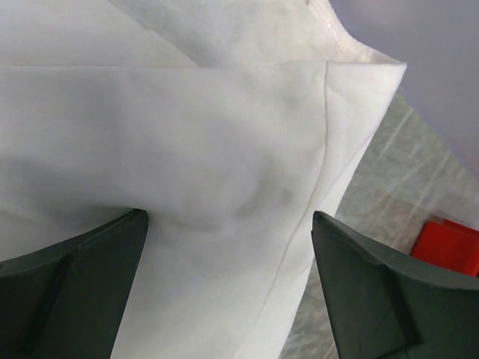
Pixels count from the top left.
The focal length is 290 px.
### how much to nudge the hand left or right for the white cloth @ x=232, y=149
0.2 cm to the right

### How much approach distance remains between the fingertips and the white cloth @ x=232, y=149?
(A) 3.7 cm
(B) 2.0 cm
(C) 6.7 cm
(A)

